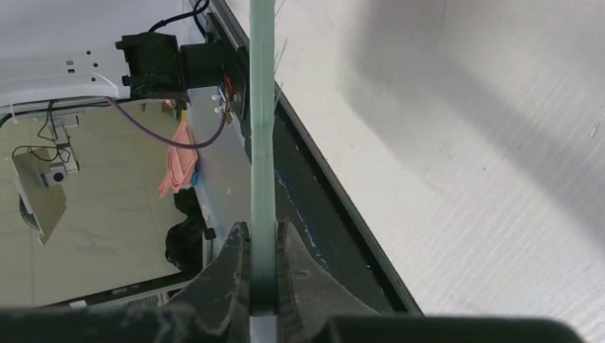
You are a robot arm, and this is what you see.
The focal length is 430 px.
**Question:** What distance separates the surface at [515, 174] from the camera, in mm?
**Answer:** 212

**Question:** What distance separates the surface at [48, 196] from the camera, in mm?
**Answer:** 998

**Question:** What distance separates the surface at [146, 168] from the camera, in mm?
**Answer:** 3356

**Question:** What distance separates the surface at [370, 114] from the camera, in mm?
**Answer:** 314

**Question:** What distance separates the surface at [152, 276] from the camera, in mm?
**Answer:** 2788

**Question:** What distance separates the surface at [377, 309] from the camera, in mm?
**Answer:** 358

